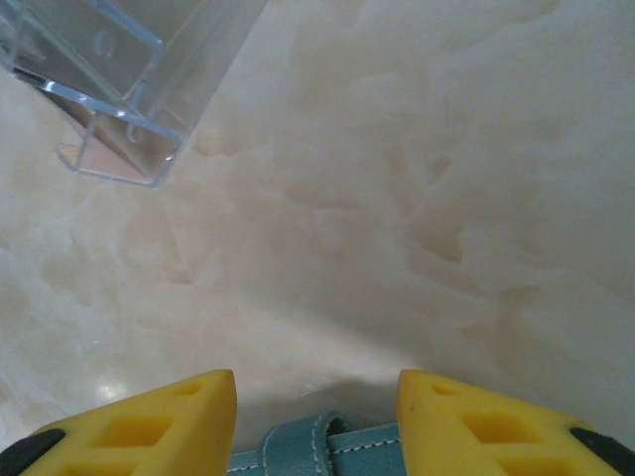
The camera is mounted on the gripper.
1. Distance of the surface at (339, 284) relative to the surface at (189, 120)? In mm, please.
70 mm
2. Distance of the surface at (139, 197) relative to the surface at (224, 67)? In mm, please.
55 mm
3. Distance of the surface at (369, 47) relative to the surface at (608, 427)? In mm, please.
104 mm
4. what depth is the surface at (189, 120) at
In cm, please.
12.3 cm
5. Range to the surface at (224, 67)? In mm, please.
116 mm
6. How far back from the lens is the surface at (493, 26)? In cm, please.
8.5 cm
